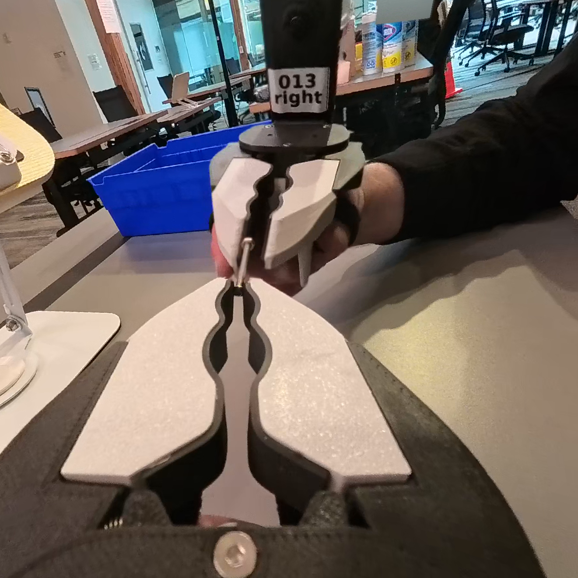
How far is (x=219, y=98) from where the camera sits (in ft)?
12.530

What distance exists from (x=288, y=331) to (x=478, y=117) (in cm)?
39.9

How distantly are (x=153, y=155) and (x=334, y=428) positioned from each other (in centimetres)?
71.6

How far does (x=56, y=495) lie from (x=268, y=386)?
1.79 inches

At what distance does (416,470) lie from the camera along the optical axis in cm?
6.6

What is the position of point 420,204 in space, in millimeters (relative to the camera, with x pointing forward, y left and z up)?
(365, -120, 78)

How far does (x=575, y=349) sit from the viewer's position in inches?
10.21

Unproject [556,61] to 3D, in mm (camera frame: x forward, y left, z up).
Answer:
(379, -239, 206)

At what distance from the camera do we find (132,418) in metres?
0.067

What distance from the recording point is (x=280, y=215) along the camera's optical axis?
0.168 meters

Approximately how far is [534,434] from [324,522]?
0.674ft

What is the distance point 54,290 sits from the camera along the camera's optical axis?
44.3 centimetres

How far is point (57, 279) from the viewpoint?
0.474 meters

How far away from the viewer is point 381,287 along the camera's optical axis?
347mm

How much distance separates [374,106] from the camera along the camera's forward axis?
2.040m

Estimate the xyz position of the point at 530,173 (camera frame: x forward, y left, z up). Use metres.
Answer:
(0.389, -0.227, 0.109)

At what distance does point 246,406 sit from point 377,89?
5.553 ft
